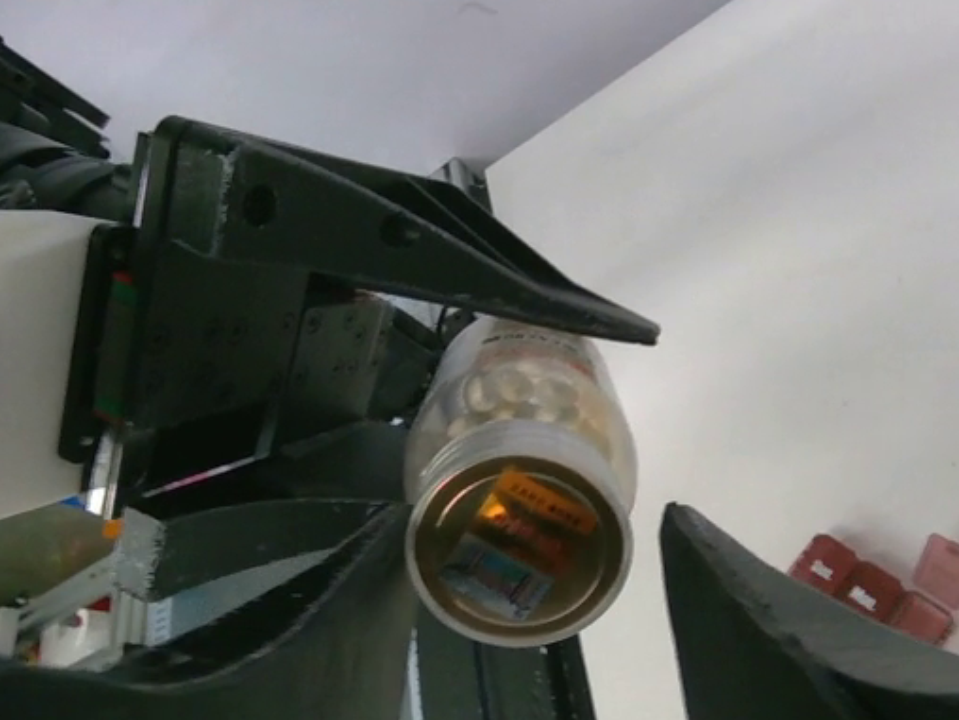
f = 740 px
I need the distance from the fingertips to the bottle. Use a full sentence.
The straight-line distance between the gripper tips and the bottle is 29 millimetres.
